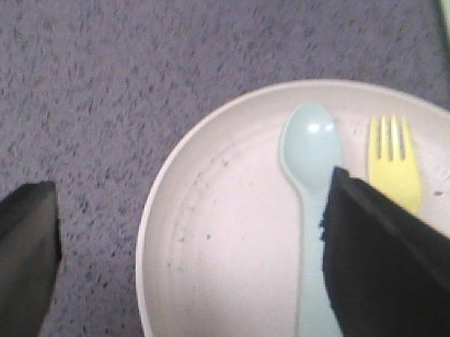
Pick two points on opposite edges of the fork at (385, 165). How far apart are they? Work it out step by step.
True size ≈ 2.5 cm
Endpoints: (368, 165), (416, 165)
Apparent size = 416 − 368 = 48 px
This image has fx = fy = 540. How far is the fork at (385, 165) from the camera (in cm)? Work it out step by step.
Depth = focal length × true size ÷ apparent size = 540 × 2.5 ÷ 48 = 28.1 cm
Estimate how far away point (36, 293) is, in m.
0.102
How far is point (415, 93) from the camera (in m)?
0.329
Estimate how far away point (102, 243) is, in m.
0.268
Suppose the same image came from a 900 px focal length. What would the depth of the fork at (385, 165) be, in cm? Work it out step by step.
Depth = focal length × true size ÷ apparent size = 900 × 2.5 ÷ 48 = 46.9 cm
